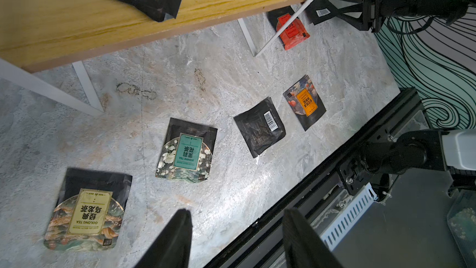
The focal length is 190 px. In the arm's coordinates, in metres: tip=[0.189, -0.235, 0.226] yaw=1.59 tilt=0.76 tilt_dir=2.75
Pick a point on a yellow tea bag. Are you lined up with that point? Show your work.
Yellow tea bag: pixel (85, 210)
Going straight down, the gripper lands at: (189, 177)
Gap right in the image ≈ -0.130 m
Gap up in the image ≈ -0.036 m
Image right, in the arm's axes = (cos(yaw), sin(yaw)) = (cos(1.59), sin(1.59)) = (-0.019, 1.000)
Image up, in the arm's axes = (-sin(yaw), cos(yaw)) = (-1.000, -0.019)
Move = gap right * image right + gap up * image up = -0.130 * (-0.019, 1.000) + (-0.036) * (-1.000, -0.019) = (0.038, -0.129) m
Target = tip + move = (0.189, -0.235) + (0.038, -0.129) = (0.227, -0.364) m
Length of the move = sqrt(0.038^2 + (-0.129)^2) = 0.134 m
Lined up (within 0.02 m)? 0.134 >= 0.02, so no
